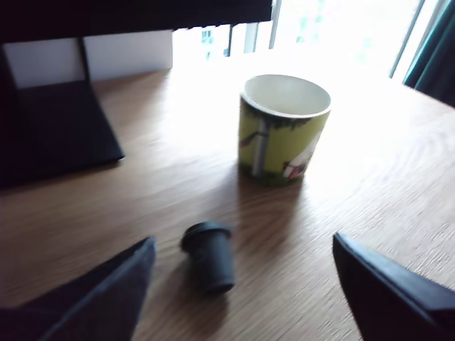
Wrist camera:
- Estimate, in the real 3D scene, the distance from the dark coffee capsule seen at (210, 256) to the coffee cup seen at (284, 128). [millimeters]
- Approximately 117 mm
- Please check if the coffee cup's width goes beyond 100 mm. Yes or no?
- No
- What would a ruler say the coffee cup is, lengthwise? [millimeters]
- Approximately 106 mm
